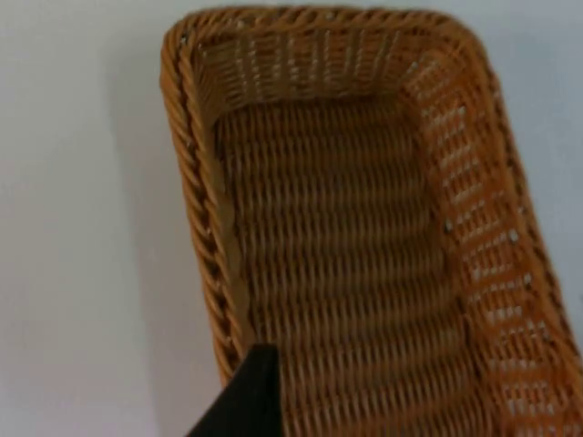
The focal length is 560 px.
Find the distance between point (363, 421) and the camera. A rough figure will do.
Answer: about 0.30 m
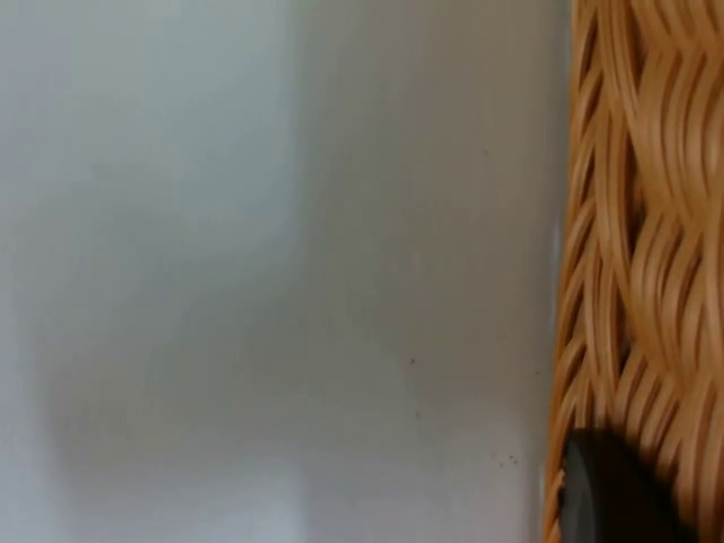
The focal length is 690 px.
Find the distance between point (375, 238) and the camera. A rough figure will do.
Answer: about 0.12 m
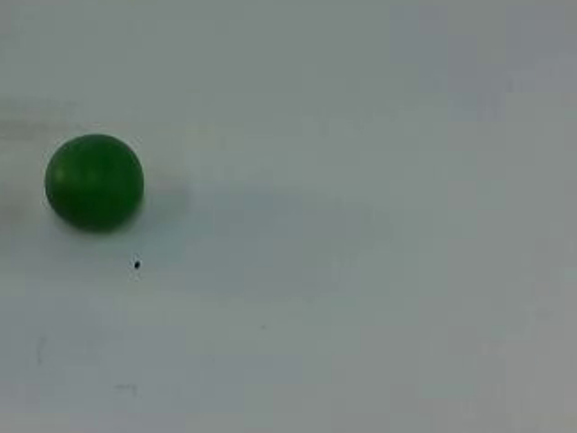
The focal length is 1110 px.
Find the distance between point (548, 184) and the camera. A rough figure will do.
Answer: about 0.54 m
